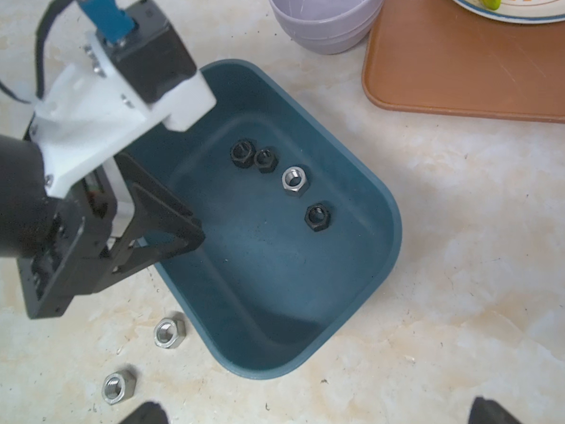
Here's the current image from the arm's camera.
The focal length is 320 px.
### Relative to the silver nut near (118, 387), is a rightward gripper move in the camera view a move away from or toward it?
away from

### If someone behind the camera can't find the silver nut near (118, 387), should I say check to the left or right of the black nut near (317, 217)?
left

